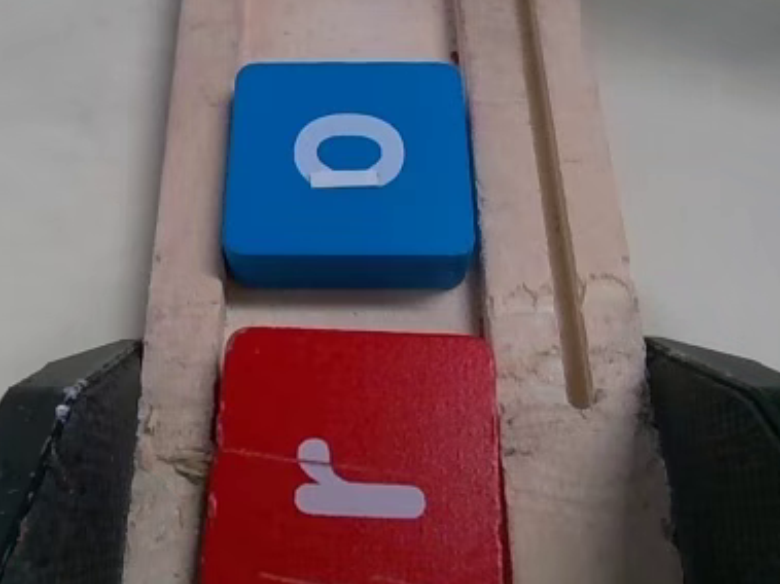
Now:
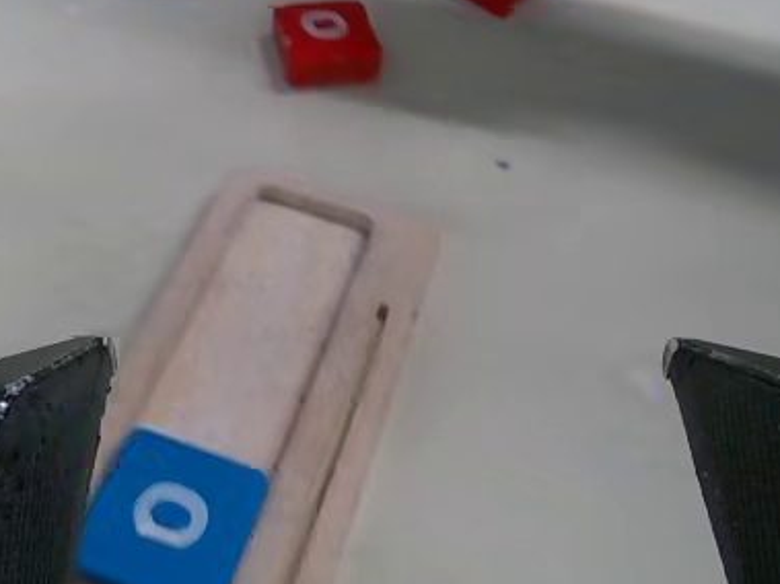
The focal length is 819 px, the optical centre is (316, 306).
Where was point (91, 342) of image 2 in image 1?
on the gripper
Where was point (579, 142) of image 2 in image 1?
out of view
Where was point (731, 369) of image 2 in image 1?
on the gripper
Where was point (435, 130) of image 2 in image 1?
out of view
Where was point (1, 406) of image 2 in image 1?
on the gripper
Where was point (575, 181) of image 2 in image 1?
out of view
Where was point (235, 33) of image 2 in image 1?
out of view
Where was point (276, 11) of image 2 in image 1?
out of view
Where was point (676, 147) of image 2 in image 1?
out of view
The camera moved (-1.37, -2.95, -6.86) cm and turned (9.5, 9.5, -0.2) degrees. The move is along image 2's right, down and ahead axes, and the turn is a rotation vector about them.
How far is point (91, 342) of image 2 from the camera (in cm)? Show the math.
Match in image 1: it moves with the camera, so can't triangulate
Estimated depth ≈ 9.8 cm
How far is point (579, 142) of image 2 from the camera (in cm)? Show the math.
Match in image 1: out of view, so can't triangulate
Estimated depth ≈ 24.6 cm
